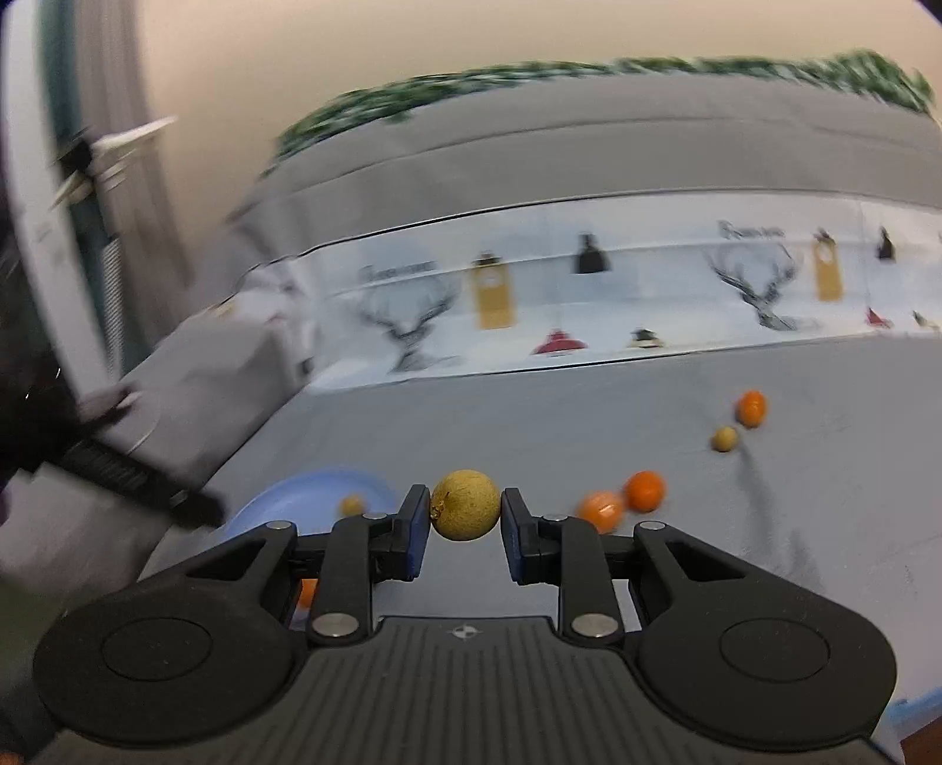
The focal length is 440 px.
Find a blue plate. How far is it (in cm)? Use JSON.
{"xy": [305, 500], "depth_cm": 44.9}
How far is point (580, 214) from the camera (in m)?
0.641
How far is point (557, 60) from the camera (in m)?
0.661
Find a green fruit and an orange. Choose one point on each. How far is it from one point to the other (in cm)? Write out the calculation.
Green fruit: pixel (465, 498), depth ≈ 12.9 cm
Orange: pixel (603, 508), depth ≈ 34.2 cm
Gap across the image ≈ 12.8 cm
Depth gap = 34.2 - 12.9 = 21.3 cm
Straight-line distance = sqrt(gap across the image^2 + depth gap^2) = sqrt(12.8^2 + 21.3^2) = 24.9 cm
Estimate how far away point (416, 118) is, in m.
0.647
